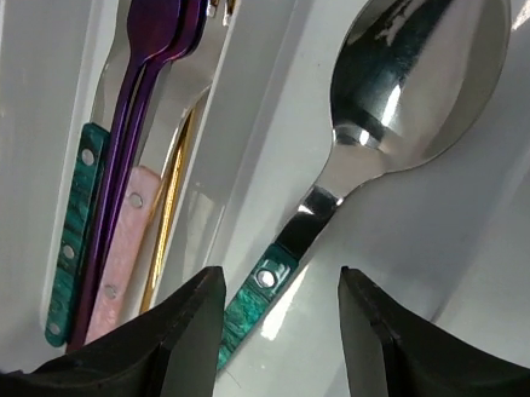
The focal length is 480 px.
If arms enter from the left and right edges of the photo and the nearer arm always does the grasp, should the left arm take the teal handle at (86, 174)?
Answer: Yes.
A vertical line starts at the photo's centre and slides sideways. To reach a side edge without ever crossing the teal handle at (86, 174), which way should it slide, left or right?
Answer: Right.
